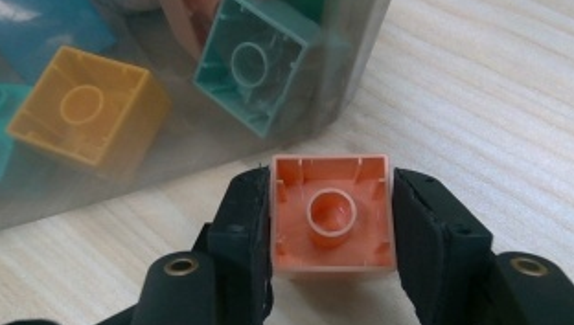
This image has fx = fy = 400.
Say whether the orange brick located at [332, 217] is located less than 5 cm from the camera that shot this. True or false?
Answer:
False
Using depth, how far is the orange brick located at [332, 217] from pixel [173, 235]? Use a full sentence.
Answer:
The actual distance between the orange brick located at [332, 217] and pixel [173, 235] is close to 5.9 cm.
Pixel [319, 120] — depth? Use a full sentence.
Answer:
Relative to the camera, pixel [319, 120] sits at a depth of 13.1 cm.
How far does pixel [348, 171] lie from the point of view of this shot? Use a full sentence.
Answer:
The distance from the camera to pixel [348, 171] is 9.8 cm.
What depth does the camera see pixel [72, 177] at? Use a full sentence.
Answer:
The distance between the lens and pixel [72, 177] is 13.6 cm.
Find the depth of pixel [326, 83]. Use a full sentence.
Answer:
Pixel [326, 83] has a depth from the camera of 11.1 cm.
